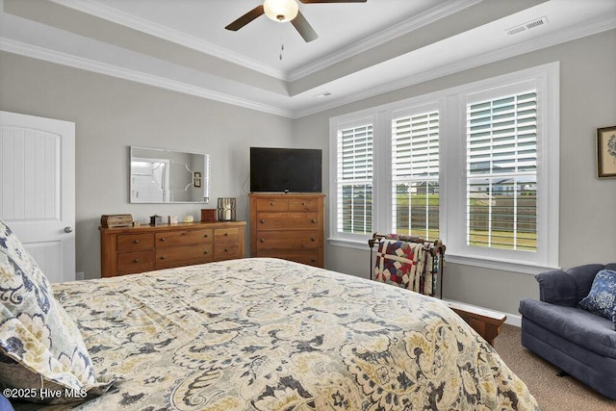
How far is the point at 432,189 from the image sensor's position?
12.1 ft

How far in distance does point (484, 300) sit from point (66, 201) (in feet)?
14.6

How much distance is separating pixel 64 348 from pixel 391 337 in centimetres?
95

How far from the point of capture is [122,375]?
81cm

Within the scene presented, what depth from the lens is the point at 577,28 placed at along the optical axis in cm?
269

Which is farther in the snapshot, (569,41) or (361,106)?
(361,106)

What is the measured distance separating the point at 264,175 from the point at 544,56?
11.0 ft

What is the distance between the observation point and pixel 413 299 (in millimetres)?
1430

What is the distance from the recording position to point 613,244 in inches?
101

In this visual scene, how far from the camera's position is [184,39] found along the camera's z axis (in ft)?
11.1

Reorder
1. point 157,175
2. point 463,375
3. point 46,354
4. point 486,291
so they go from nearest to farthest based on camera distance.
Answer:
point 46,354 → point 463,375 → point 486,291 → point 157,175

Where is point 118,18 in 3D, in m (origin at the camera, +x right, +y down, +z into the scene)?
(-1.80, -1.78, 2.94)

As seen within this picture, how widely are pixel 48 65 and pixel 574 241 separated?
533 centimetres

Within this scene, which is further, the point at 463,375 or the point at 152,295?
the point at 152,295

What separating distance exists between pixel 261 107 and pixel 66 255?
10.5 ft

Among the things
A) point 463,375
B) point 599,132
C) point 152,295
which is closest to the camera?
point 463,375

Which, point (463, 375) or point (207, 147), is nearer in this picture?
point (463, 375)

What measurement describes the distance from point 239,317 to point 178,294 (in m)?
0.48

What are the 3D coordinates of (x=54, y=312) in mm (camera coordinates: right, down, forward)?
(-677, 285, 824)

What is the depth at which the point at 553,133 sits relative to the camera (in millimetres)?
2840

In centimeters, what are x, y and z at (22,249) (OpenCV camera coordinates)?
(-95, 15, 103)

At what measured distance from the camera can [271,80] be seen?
14.0ft

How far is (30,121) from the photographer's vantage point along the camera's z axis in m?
2.93
